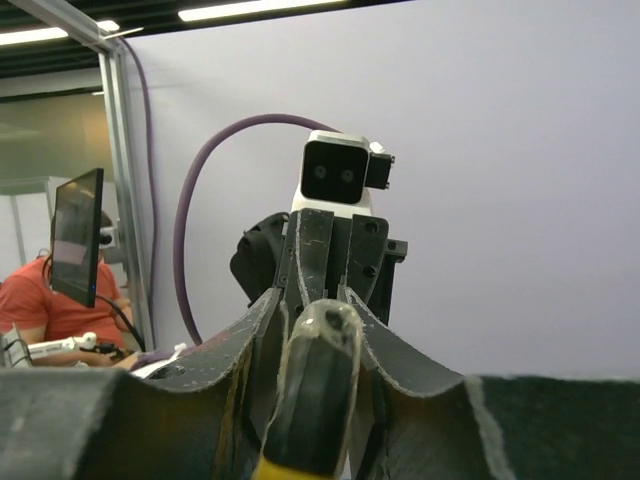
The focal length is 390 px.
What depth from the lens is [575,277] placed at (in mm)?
661

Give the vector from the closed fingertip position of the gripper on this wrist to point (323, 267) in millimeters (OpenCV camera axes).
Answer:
(6, -7, 60)

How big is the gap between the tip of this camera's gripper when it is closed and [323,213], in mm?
94

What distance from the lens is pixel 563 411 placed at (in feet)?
0.108

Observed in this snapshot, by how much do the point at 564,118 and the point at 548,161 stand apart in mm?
73

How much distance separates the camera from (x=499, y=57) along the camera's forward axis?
0.643 m

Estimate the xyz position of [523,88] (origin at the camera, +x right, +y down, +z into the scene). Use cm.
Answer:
(33.8, -25.7, 64.4)

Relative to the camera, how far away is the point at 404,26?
647 millimetres

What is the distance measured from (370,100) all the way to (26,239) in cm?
389.3

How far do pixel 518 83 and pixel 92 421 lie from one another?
758mm

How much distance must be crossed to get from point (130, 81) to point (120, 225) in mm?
255

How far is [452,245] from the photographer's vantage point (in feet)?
2.239

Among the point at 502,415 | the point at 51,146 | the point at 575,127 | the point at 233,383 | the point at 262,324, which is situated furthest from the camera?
the point at 51,146

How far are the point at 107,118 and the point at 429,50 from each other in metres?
0.562

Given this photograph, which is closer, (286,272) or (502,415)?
(502,415)

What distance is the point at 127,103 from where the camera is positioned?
0.680 metres

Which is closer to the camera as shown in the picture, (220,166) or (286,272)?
(286,272)

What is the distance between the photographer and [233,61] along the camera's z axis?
2.216 feet

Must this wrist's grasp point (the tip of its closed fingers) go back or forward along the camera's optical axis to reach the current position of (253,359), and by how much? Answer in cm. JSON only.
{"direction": "back", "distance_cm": 6.3}

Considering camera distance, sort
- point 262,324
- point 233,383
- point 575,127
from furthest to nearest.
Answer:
point 575,127 > point 262,324 > point 233,383

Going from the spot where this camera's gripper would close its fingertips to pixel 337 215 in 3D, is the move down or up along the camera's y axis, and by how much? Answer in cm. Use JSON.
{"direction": "up", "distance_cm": 3.8}

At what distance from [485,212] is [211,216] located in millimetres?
479

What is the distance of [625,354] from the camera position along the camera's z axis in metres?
0.662

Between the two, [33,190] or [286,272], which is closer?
[286,272]

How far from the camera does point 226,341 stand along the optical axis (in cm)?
9.6

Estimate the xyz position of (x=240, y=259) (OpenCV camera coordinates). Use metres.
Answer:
(-0.068, 0.014, 0.337)

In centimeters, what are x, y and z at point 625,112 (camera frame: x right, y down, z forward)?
(49.6, -21.2, 62.9)
